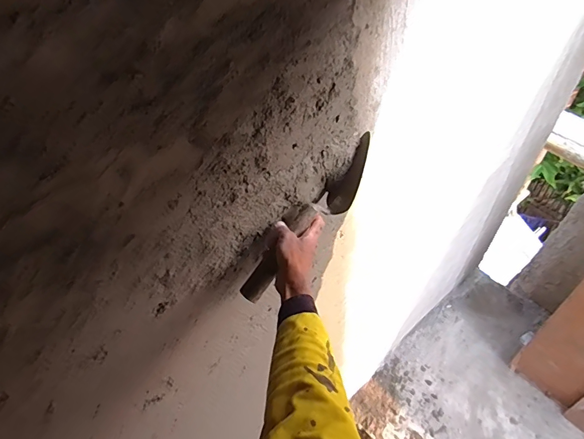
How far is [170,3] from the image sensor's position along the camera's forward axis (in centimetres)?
35.0

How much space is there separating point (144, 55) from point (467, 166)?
1.338 m

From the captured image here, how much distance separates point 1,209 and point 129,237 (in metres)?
0.137

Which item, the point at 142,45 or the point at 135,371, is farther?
the point at 135,371

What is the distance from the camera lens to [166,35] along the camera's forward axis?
362mm

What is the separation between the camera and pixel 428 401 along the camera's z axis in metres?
1.921

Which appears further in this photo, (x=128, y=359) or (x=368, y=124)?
(x=368, y=124)

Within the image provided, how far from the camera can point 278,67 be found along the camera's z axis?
469mm

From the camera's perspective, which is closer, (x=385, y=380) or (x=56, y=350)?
(x=56, y=350)

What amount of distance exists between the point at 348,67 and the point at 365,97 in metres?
0.074

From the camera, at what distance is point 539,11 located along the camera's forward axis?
1145 millimetres

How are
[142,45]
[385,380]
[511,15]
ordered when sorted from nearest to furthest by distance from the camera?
[142,45] → [511,15] → [385,380]

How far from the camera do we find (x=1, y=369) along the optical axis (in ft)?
1.460

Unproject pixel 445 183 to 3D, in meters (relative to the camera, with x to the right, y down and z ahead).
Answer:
(0.593, -0.138, 1.537)

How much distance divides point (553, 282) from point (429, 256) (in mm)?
822

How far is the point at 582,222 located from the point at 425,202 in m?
0.778

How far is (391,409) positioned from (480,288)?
845mm

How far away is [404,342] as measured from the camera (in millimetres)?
2095

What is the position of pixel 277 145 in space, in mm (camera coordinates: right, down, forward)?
(-20, -102, 546)

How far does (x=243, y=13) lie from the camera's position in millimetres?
399

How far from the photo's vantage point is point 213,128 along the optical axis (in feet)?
1.502

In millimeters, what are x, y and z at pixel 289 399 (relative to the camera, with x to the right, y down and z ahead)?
(-2, 186, 410)

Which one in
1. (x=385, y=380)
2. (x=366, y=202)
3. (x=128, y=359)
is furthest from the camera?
(x=385, y=380)
